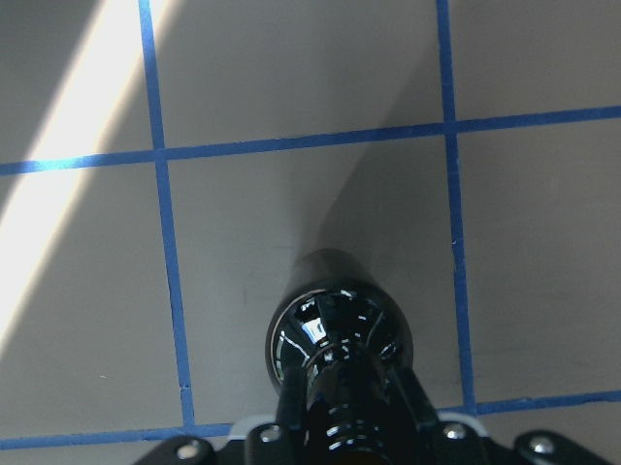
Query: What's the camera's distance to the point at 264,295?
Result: approximately 38.0 cm
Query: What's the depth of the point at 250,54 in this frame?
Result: approximately 36.6 cm
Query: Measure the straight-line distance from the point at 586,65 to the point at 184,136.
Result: approximately 33.3 cm
